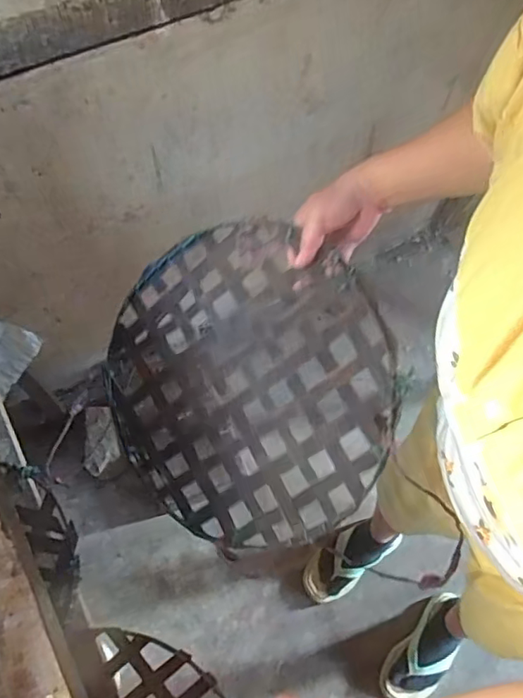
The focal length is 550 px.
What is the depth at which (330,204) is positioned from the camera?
0.56m

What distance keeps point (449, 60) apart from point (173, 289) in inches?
26.86

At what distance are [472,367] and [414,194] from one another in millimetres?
265

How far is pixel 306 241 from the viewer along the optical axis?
56.8 centimetres

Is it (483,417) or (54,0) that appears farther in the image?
(54,0)

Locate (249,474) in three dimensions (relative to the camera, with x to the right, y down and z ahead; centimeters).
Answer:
(-1.4, 14.3, 61.7)

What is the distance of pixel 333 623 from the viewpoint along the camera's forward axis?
1123mm

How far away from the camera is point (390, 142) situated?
1103mm

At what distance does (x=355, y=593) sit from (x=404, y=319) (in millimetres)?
728

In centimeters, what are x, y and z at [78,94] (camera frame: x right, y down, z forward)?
(-22.7, -31.3, 69.7)

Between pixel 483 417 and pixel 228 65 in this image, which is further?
pixel 228 65

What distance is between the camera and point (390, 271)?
4.953ft

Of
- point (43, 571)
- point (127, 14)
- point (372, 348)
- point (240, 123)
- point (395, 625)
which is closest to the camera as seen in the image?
point (372, 348)

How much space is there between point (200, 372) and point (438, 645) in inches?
31.50

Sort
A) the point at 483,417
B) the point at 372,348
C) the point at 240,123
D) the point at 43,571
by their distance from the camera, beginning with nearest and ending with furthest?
the point at 483,417, the point at 372,348, the point at 43,571, the point at 240,123

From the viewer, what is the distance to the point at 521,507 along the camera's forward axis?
11.85 inches

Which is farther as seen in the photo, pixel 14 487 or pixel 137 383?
pixel 14 487

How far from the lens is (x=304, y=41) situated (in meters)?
0.81

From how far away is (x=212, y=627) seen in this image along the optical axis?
1.11 meters

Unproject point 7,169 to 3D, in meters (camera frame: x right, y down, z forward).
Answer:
(-0.334, -0.234, 0.732)

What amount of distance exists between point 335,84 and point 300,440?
0.61 meters

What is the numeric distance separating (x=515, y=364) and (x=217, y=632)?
1.01 meters

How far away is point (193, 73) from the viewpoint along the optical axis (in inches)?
29.88
